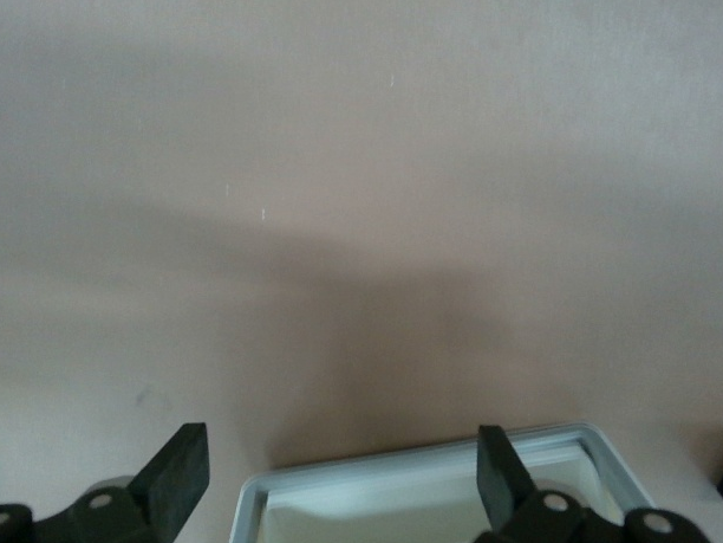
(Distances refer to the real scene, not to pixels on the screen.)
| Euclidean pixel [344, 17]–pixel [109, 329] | 0.254 m |
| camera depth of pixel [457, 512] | 0.357 m |
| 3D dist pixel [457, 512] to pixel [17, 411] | 0.349 m |
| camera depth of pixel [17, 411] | 0.350 m |
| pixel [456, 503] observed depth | 0.356 m |
